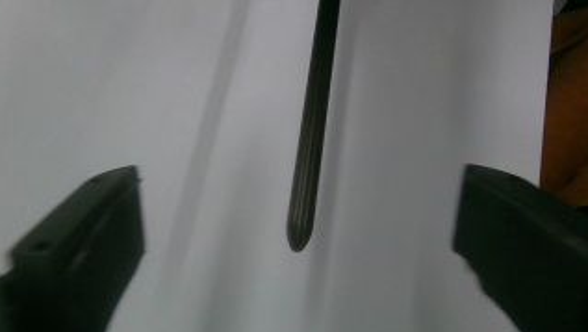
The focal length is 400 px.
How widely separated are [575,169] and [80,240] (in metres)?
0.256

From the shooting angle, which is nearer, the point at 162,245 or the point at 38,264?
the point at 38,264

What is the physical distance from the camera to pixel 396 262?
0.179 metres

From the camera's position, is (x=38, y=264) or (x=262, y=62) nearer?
(x=38, y=264)

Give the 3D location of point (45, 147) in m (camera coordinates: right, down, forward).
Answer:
(-0.114, -0.008, 0.175)

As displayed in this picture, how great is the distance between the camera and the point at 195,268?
0.551ft

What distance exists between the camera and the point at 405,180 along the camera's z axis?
191 mm

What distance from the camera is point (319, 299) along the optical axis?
170mm

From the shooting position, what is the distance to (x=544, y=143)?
0.248 m

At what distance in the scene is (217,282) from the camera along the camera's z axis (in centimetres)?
16.7

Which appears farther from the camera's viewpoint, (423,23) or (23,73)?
(423,23)

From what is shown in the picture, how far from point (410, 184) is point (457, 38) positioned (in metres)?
0.087

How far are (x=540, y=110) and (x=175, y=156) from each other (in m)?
0.181

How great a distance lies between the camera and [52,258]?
0.190ft

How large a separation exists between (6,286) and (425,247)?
0.531ft

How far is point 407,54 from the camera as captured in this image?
0.212 m

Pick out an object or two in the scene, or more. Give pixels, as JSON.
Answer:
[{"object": "thin black rod", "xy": [314, 125]}]

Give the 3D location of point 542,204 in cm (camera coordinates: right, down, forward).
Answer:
(4.7, 0.7, 8.0)
